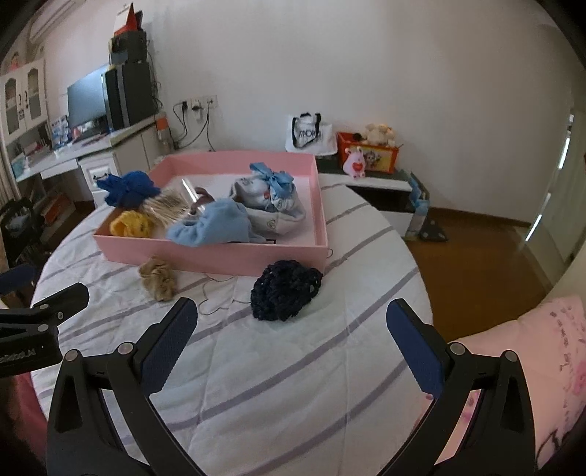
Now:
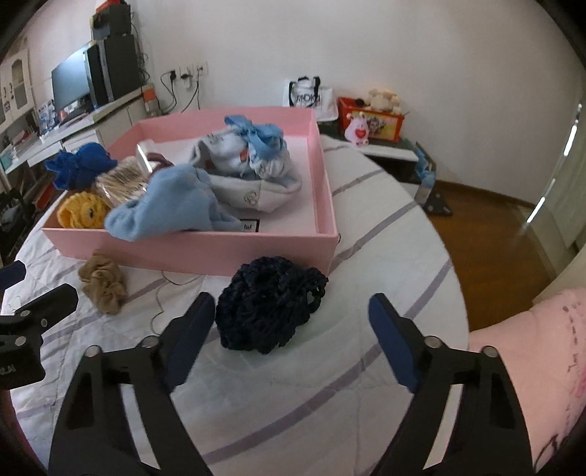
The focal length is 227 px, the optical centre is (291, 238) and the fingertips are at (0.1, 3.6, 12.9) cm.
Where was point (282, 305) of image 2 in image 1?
[294, 288]
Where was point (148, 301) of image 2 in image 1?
[196, 292]
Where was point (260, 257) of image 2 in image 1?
[280, 260]
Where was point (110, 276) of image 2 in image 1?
[166, 274]
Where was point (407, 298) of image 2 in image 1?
[378, 292]
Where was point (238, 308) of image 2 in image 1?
[267, 289]
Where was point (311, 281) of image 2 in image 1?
[312, 275]
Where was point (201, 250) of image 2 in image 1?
[239, 256]
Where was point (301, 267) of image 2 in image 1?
[306, 267]
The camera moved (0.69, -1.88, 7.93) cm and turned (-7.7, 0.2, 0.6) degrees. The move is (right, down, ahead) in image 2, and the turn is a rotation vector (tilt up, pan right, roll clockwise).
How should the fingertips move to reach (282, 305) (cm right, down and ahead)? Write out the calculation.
In image 1: (294, 288)
Lens distortion: small
With the camera's turn undone = (294, 288) rotated by (7.7, -0.2, -0.6) degrees = (294, 257)
Shift in y = 257 - 305 = -48 px
Pixels from centre = 257 - 238 = 19 px
Depth = (focal length * move down - pixels from centre * move ahead) / shift = (227 * (-1.88) - 19 * 7.93) / (-48) = (-426.76 - 150.67) / (-48) = -577.43 / (-48) = 12.0 cm
Right of the camera: about -0.5 cm
Down from the camera: about 3.7 cm
From the fingertips = (right, down, depth) - fingertips = (-0.5, 3.7, 12.0) - (0.1, 3.6, 12.9) = (-0.6, 0.1, -0.9) cm
If I closed now, would that point be between the fingertips? yes
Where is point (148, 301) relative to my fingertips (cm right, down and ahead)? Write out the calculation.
In image 1: (196, 292)
Lens distortion: too large to triangulate
Estimated depth: about 13.6 cm
Right of the camera: about -10.3 cm
Down from the camera: about 4.6 cm
From the fingertips = (right, down, depth) - fingertips = (-10.3, 4.6, 13.6) - (0.1, 3.6, 12.9) = (-10.4, 1.0, 0.7) cm
If I closed now, would that point be between the fingertips? no
